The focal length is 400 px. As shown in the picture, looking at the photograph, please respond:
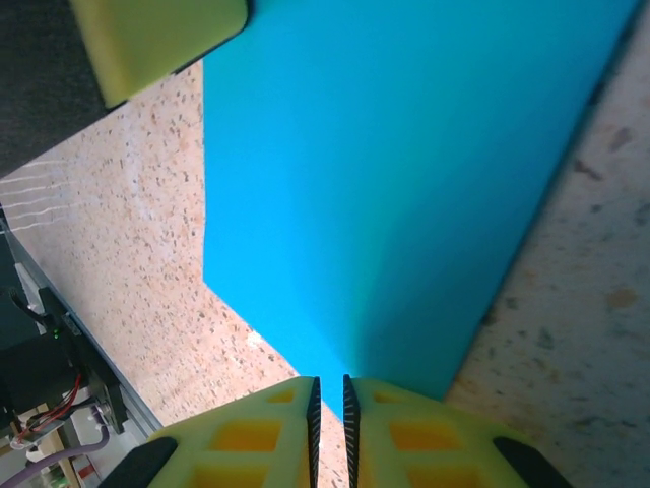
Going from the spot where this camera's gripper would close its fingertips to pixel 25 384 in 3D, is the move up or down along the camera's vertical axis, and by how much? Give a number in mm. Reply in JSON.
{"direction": "down", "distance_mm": 86}

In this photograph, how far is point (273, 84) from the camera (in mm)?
93

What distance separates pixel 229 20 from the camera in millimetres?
84

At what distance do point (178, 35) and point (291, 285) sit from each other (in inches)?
2.62

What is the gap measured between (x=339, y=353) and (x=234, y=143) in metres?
0.065

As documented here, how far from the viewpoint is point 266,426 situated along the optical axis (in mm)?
69

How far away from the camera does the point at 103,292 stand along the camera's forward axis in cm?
27.5

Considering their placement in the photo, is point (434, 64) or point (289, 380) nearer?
point (434, 64)

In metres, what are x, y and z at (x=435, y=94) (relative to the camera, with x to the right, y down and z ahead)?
(0.018, -0.026, 0.067)

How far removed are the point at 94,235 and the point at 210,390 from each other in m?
0.131

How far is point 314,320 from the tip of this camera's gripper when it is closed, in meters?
0.024

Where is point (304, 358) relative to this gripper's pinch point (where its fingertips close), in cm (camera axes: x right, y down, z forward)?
(-0.8, -0.1, 2.8)

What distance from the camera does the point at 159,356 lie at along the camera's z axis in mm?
227

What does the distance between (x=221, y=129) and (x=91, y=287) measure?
0.786 feet

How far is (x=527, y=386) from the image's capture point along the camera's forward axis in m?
0.072

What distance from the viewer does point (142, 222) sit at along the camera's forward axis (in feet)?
0.589

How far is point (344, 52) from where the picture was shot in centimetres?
7.7

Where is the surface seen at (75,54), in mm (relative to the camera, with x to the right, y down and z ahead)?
(-41, -32, 65)

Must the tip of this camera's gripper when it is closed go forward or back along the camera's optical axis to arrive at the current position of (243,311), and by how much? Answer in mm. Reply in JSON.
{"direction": "forward", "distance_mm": 46}

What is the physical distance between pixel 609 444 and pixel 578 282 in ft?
0.093

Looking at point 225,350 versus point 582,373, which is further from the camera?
point 225,350

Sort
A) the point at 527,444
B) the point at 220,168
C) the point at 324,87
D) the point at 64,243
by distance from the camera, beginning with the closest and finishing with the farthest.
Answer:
the point at 527,444 → the point at 324,87 → the point at 220,168 → the point at 64,243

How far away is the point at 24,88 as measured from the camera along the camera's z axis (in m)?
0.064

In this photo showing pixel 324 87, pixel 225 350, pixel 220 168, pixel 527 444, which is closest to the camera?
pixel 527 444

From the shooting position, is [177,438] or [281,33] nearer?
[177,438]

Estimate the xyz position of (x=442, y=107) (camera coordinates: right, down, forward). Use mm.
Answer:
(20, -24, 67)

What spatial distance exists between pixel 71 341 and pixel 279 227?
0.370 metres
